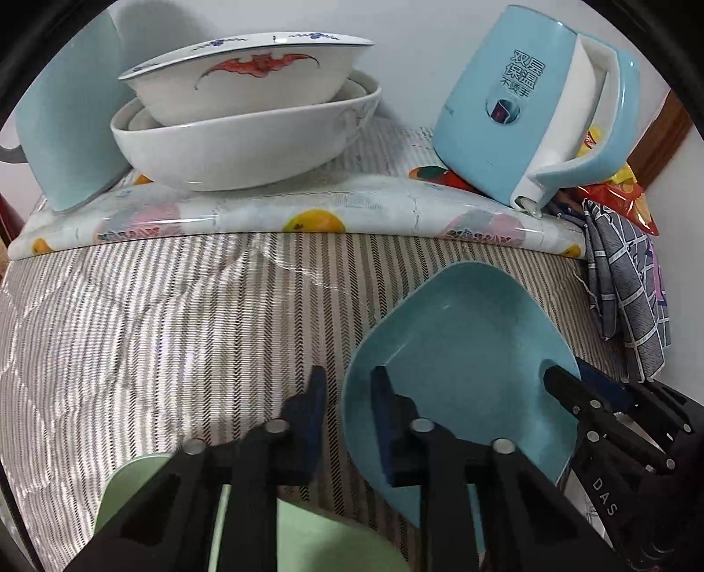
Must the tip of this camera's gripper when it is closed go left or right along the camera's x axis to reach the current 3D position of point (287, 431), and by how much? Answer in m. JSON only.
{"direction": "left", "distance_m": 0.019}

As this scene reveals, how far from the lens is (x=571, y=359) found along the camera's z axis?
12.8 centimetres

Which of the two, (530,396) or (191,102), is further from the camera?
(530,396)

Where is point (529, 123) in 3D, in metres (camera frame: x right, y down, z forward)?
(0.141, -0.141, 0.137)

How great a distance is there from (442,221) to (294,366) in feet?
0.418

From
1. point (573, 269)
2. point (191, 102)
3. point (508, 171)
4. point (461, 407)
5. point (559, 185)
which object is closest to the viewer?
point (191, 102)

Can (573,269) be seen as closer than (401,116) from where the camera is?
Yes

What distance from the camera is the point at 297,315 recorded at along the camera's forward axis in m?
0.142

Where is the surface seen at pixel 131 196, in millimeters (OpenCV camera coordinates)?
(-162, -82, 142)

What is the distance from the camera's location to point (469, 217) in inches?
6.54

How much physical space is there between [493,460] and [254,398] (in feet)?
0.351

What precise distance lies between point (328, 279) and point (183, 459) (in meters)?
0.119

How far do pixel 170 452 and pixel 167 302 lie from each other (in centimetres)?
8.3

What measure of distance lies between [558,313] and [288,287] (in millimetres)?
217

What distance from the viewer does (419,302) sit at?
134 mm

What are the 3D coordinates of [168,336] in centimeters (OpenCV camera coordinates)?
(-9.8, 1.7, 12.4)

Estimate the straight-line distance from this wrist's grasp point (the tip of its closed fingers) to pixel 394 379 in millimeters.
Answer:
24

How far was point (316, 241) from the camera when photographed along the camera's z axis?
6.43 inches

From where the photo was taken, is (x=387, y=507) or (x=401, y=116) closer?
(x=387, y=507)

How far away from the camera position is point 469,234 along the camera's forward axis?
17.1cm

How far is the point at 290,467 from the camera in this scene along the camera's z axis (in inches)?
2.58

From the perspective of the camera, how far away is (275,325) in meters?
0.138

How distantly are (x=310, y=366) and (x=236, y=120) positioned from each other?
122 mm

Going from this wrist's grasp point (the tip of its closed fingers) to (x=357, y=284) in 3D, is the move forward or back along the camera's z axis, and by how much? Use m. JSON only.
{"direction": "forward", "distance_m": 0.026}

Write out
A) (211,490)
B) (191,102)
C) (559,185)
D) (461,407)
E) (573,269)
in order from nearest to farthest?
(211,490)
(191,102)
(461,407)
(559,185)
(573,269)

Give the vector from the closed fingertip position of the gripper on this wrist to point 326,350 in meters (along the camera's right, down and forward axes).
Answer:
(-0.011, -0.012, 0.007)

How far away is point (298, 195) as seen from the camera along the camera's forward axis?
0.501ft
